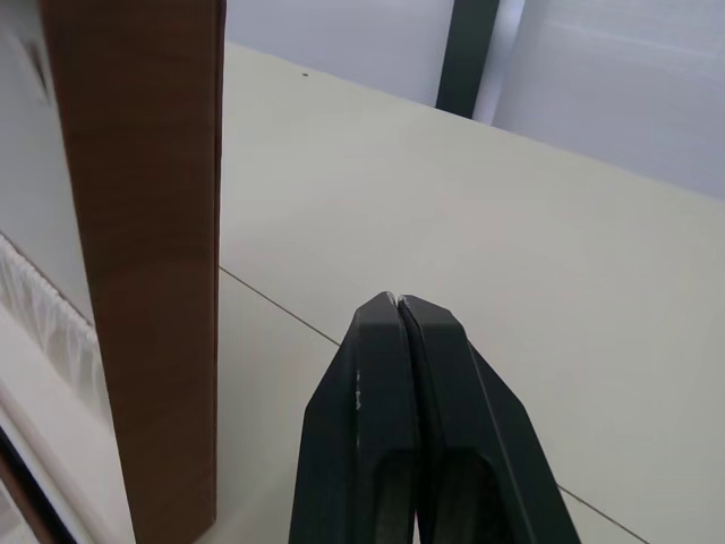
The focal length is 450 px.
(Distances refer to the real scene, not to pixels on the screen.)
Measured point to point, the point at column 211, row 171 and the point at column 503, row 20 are fifty-eight centimetres apart.
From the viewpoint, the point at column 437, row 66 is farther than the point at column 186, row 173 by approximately fifty-three centimetres.
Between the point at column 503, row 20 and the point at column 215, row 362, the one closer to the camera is the point at column 215, row 362.
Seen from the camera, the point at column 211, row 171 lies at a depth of eight centimetres.
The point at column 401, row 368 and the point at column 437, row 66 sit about sixty-three centimetres from each other.
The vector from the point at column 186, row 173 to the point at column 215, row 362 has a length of five centimetres.
